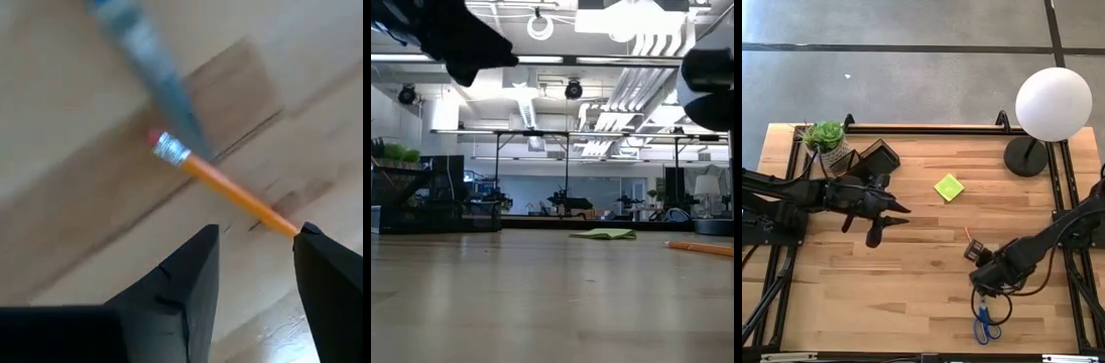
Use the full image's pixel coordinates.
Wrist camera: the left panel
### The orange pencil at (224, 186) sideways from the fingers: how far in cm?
1.4 centimetres left

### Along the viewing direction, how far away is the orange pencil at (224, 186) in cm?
15.5 centimetres

